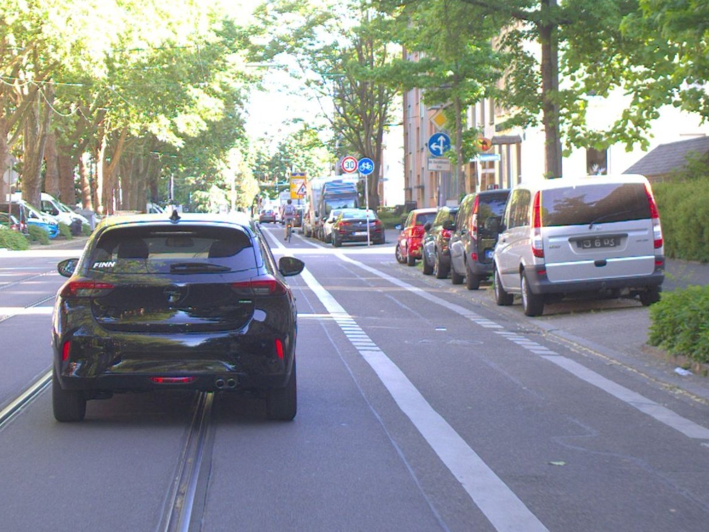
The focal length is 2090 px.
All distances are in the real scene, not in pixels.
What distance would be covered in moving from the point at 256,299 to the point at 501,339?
37.5 feet

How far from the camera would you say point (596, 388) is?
1841cm

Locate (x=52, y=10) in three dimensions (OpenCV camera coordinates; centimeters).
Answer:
(-1083, -909, 7454)

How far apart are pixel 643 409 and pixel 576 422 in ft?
4.08

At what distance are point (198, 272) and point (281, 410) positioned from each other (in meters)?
1.17

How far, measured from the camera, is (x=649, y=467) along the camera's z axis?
42.5 feet

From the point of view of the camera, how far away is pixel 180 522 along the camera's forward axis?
33.1ft

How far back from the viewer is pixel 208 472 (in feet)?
39.9

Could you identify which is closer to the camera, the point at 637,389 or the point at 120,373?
the point at 120,373

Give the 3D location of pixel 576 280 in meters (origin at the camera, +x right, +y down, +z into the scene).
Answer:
(3.00, 0.19, 28.47)

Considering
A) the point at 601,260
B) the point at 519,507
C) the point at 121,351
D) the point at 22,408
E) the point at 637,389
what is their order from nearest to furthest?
1. the point at 519,507
2. the point at 121,351
3. the point at 22,408
4. the point at 637,389
5. the point at 601,260

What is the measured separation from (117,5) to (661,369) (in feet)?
190

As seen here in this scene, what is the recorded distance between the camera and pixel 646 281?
1123 inches

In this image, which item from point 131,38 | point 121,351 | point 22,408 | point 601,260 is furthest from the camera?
point 131,38

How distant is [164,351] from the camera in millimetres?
13583

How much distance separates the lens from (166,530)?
993 centimetres

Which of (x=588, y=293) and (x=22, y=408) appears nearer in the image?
(x=22, y=408)

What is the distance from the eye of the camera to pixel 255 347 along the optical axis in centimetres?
1372

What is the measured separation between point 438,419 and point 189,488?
14.2 feet

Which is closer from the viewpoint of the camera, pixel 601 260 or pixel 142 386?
pixel 142 386

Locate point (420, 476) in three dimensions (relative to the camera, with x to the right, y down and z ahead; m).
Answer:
(0.38, 1.20, 12.01)

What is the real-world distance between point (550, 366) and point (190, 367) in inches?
303

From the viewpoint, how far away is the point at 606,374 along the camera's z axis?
20.1 m
